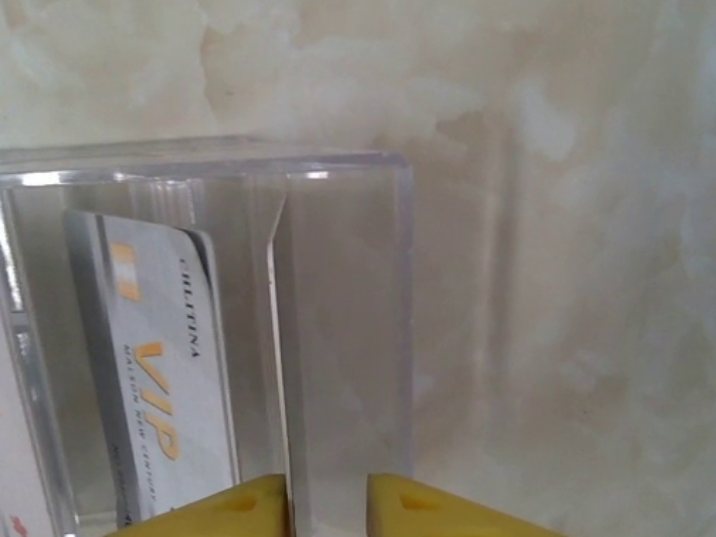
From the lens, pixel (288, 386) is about 0.160 meters away.
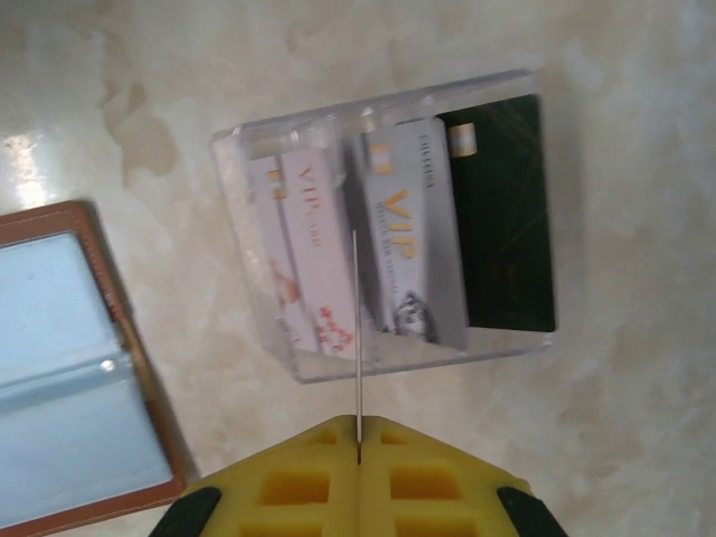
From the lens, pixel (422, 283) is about 0.172 meters away.
